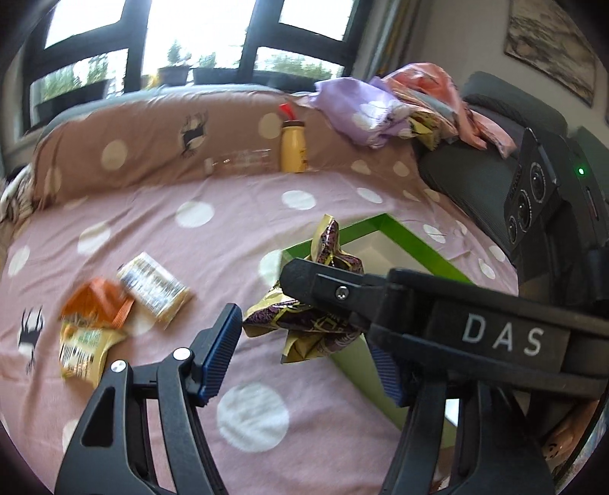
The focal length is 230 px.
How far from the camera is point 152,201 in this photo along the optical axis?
0.364m

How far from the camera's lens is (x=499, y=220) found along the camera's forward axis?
1.928 ft

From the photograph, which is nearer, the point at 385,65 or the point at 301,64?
the point at 385,65

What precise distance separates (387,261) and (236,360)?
0.280 meters

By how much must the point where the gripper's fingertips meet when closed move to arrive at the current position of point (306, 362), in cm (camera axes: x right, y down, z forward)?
(0.1, 8.4, 9.5)

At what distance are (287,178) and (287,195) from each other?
0.256 ft

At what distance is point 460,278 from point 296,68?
138.1cm

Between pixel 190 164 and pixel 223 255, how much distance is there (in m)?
0.306

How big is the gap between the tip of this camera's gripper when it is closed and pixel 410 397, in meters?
0.083

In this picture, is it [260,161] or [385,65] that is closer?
[260,161]

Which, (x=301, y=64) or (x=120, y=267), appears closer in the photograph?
(x=120, y=267)

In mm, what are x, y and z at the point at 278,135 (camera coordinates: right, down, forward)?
(-69, -294, 555)

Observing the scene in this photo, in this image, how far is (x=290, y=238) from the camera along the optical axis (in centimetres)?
36.9

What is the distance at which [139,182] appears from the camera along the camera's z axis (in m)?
0.425

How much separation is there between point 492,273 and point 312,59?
4.549 ft

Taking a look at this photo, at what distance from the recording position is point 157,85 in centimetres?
77.1

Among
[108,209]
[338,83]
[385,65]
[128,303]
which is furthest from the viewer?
[385,65]

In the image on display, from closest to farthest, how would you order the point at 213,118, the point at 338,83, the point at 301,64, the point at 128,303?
the point at 128,303 < the point at 213,118 < the point at 338,83 < the point at 301,64

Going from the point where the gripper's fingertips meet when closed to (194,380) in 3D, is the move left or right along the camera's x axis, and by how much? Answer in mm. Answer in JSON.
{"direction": "left", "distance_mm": 36}

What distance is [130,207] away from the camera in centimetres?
33.9

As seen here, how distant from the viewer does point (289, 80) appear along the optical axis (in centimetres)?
110.3

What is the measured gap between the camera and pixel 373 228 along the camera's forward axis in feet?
1.171

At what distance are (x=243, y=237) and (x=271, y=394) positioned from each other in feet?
0.763

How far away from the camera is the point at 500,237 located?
58.4 cm

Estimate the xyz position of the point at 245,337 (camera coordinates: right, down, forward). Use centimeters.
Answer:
(-6.4, 9.5, 23.3)

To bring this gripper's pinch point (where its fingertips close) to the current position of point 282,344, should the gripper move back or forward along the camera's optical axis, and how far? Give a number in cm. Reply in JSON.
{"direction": "forward", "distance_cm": 10.7}

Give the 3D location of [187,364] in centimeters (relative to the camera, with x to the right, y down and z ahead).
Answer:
(-4.0, 3.9, 6.6)
